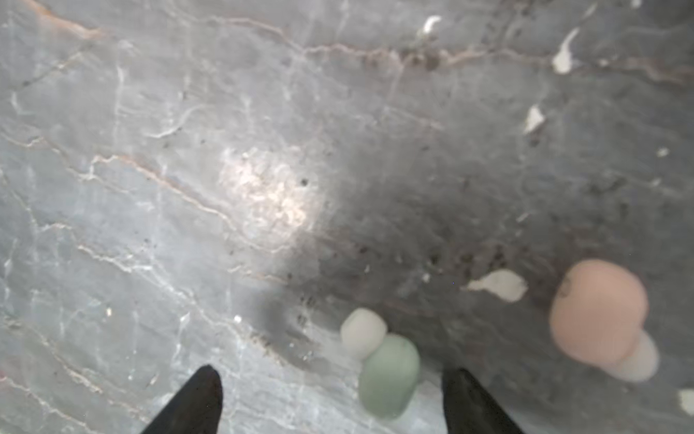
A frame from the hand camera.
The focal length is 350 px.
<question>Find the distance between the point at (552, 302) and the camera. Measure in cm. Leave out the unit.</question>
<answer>9.0</answer>
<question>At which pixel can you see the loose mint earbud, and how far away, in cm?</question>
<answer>(388, 377), 10.1 cm</answer>
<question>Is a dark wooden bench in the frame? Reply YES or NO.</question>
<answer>NO.</answer>
